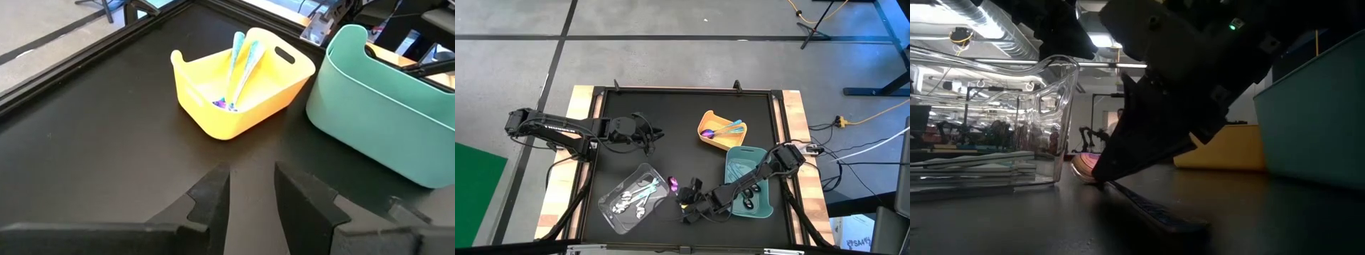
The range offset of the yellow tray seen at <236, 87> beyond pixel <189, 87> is 10.9 cm.
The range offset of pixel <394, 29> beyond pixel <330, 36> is 23.1 cm.
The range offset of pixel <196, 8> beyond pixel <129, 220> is 33.7 cm.
